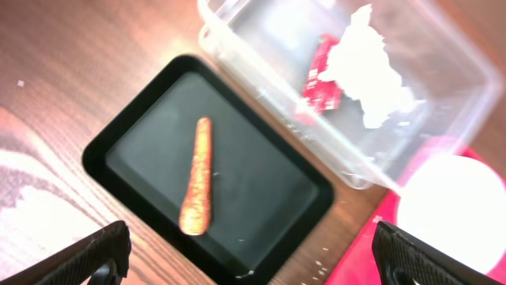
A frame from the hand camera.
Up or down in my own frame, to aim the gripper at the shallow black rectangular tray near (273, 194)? The gripper should go down.
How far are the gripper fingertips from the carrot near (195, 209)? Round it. 23 cm from the fingertips.
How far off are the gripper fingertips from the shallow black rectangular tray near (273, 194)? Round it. 26 cm, roughly.
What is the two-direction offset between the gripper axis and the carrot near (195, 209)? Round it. Move the gripper 7 cm to the left and 13 cm down.
